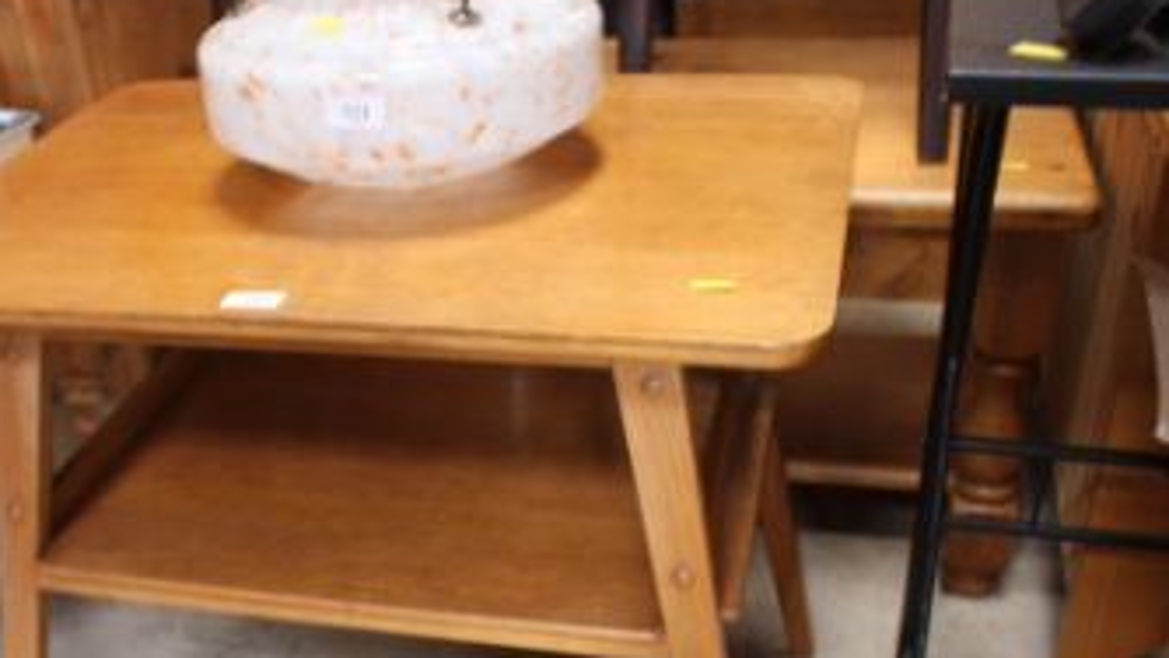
Which is nearer in depth, the table lower shelf or the table top near [411, 267]?
table top

